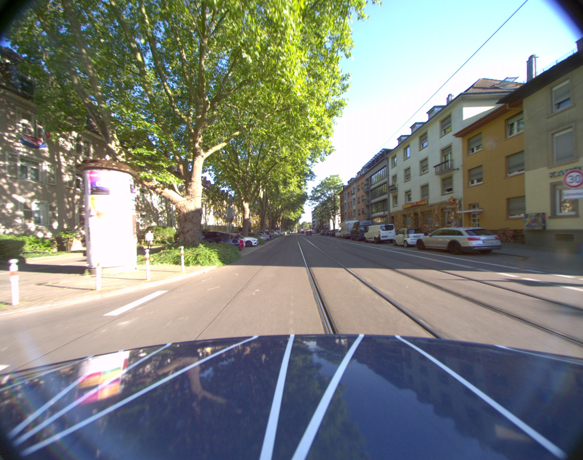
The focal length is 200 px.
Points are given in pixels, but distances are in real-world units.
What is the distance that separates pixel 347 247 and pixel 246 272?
11.0 meters

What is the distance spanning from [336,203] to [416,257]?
2427 inches

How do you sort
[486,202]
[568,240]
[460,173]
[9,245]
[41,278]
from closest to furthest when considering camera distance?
[41,278], [9,245], [568,240], [486,202], [460,173]

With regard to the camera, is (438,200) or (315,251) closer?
(315,251)

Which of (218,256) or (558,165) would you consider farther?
(558,165)

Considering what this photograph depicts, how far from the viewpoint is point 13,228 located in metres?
12.6

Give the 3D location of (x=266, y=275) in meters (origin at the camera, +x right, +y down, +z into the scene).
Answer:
(-0.99, 1.61, 7.65)

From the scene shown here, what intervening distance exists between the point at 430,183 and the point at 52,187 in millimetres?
34409

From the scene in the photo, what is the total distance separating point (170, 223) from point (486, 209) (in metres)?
35.0

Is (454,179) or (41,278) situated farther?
(454,179)

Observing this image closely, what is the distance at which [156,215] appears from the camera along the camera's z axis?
25818 millimetres

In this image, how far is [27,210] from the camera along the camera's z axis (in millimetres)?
13374

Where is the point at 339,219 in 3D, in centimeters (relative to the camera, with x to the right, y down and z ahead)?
(1651, -445, 7180)

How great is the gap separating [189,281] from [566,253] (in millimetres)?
16702

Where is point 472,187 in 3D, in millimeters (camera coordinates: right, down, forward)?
(15831, -3982, 18042)

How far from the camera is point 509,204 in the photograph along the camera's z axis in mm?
15135

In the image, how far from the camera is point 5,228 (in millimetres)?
12307

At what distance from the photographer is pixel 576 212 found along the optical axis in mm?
10837

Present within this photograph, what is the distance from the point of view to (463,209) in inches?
754

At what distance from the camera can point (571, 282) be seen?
227 inches

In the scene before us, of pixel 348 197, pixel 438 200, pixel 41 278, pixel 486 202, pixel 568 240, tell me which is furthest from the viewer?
pixel 348 197

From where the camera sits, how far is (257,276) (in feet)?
24.8

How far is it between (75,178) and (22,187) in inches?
135
